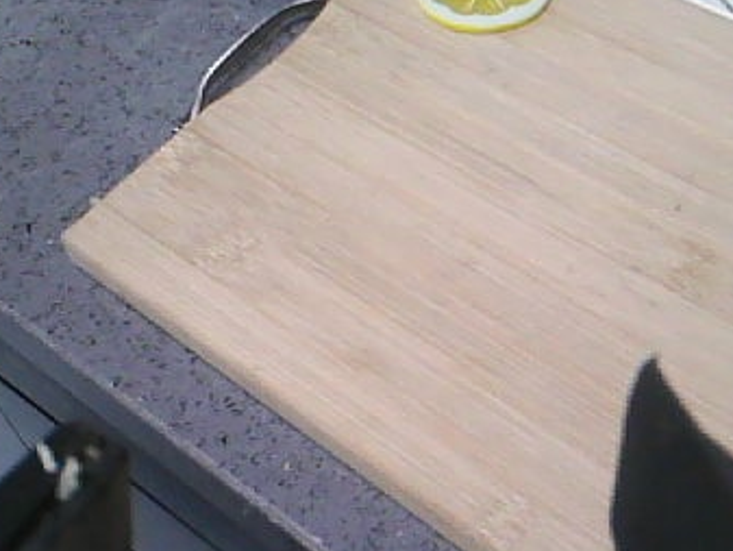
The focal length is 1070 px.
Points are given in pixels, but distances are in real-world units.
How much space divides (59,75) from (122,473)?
0.363 m

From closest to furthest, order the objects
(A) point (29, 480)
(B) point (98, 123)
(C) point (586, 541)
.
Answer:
(A) point (29, 480) → (C) point (586, 541) → (B) point (98, 123)

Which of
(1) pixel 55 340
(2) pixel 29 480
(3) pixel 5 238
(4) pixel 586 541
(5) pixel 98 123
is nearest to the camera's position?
(2) pixel 29 480

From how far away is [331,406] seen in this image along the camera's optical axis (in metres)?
0.345

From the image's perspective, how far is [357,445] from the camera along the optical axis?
1.110ft

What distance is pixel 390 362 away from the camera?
1.155 feet

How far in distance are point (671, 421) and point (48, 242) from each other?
0.325 m

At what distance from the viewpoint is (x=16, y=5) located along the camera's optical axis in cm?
47.1

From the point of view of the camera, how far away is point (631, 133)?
40.0 centimetres

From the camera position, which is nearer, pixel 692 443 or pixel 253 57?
pixel 692 443

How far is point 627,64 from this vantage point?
42.0cm

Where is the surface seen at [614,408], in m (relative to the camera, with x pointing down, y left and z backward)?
(0.041, -0.077, -0.340)

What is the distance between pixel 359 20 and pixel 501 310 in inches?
5.80

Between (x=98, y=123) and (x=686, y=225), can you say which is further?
(x=98, y=123)

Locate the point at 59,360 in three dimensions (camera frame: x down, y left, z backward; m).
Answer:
(0.029, 0.107, -0.375)

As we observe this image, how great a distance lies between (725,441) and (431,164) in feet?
0.455

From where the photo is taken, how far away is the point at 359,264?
1.223 feet

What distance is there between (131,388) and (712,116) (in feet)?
0.769

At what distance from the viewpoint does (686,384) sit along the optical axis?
0.343m

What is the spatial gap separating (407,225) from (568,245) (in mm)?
56

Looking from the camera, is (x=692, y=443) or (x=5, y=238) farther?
(x=5, y=238)

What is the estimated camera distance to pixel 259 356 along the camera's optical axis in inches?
13.99

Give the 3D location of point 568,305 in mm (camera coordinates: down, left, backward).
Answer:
(10, -67, -361)
